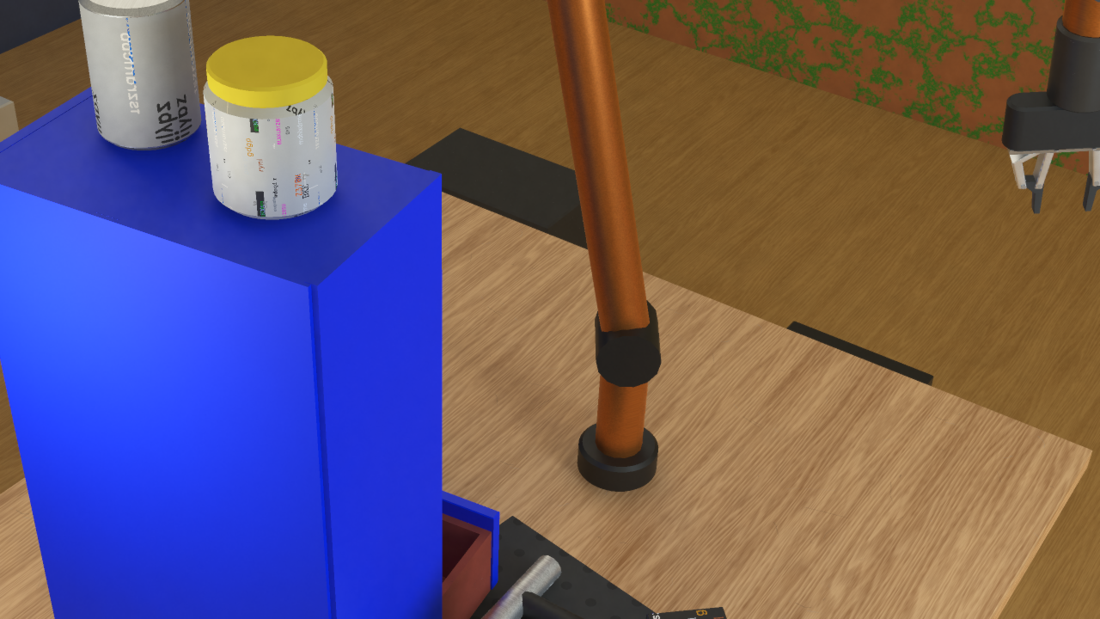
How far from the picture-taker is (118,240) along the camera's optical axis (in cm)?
104.6

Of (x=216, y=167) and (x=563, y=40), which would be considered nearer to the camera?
(x=216, y=167)

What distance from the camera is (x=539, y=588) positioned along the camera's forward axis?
59.31 inches

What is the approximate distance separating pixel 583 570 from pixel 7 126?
2619 mm

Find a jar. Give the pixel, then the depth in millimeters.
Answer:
(271, 127), 1001 millimeters

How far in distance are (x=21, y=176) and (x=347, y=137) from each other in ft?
10.133

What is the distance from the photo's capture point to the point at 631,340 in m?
1.541

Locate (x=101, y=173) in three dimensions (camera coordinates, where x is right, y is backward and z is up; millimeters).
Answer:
(-313, -1088, 95)

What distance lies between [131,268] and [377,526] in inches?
10.89

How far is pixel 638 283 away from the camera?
1.526m

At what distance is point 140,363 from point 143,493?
132mm

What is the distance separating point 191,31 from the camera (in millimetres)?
1098

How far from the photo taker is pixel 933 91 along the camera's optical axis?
14.024 ft

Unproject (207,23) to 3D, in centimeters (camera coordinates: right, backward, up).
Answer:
(-102.5, -466.6, 85.5)

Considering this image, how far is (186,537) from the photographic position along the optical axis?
119.1 centimetres

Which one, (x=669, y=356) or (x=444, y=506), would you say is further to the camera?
(x=669, y=356)

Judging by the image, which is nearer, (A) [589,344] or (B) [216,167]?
(B) [216,167]

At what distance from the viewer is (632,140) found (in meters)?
4.192
